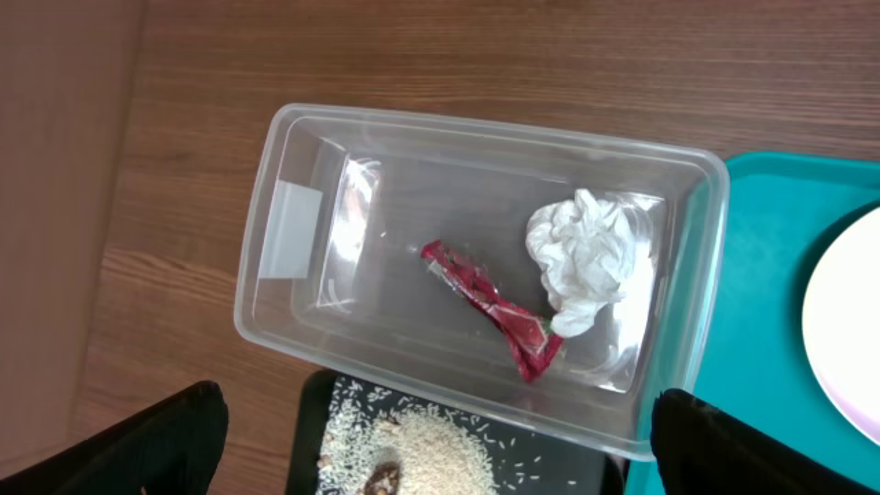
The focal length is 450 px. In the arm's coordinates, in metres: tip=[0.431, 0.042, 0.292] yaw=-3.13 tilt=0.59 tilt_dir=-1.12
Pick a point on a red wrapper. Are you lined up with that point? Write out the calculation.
Red wrapper: at (524, 327)
Where the gripper would land: (533, 315)
Error right in the image ≈ -0.006 m
Error up in the image ≈ -0.009 m
Image right, in the arm's axes = (cos(yaw), sin(yaw)) = (cos(-3.13), sin(-3.13)) = (-1.000, -0.012)
Image up, in the arm's axes = (-sin(yaw), cos(yaw)) = (0.012, -1.000)
Move = error right × image right + error up × image up = -0.006 × (-1.000, -0.012) + (-0.009) × (0.012, -1.000) = (0.006, 0.009) m
New position = tip + move = (0.431, 0.042) + (0.006, 0.009) = (0.437, 0.051) m
Distance to move = √(0.006² + 0.009²) = 0.011 m
Lined up (within 0.02 m)? 0.011 < 0.02, so yes
